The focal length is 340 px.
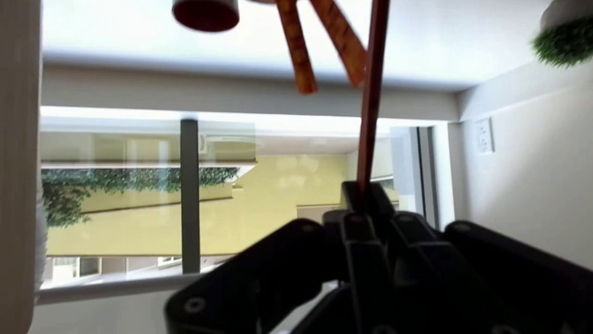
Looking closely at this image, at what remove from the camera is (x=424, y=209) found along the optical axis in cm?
129.8

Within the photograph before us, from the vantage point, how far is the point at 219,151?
3.676 feet

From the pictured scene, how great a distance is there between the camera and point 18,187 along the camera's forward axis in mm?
271

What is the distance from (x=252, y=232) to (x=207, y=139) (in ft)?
1.132

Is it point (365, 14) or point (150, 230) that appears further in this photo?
point (150, 230)

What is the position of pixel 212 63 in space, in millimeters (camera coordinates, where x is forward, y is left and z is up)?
(877, 223, 270)

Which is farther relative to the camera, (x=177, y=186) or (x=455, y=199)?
(x=455, y=199)

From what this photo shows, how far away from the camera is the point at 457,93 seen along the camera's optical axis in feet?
4.053

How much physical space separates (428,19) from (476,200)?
723 mm

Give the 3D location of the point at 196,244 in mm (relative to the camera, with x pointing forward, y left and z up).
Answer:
(1015, 307, -227)

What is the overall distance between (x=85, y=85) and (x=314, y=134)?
0.728 metres

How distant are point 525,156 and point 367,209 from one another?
110.4 centimetres

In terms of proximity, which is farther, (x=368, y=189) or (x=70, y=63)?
(x=70, y=63)

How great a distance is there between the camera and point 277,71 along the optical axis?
37.34 inches

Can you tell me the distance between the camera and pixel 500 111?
109.4 centimetres

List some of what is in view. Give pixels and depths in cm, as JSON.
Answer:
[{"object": "packet", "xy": [370, 101], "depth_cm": 14.3}]

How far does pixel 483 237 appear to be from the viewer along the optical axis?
0.114 m

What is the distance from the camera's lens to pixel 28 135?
11.13 inches
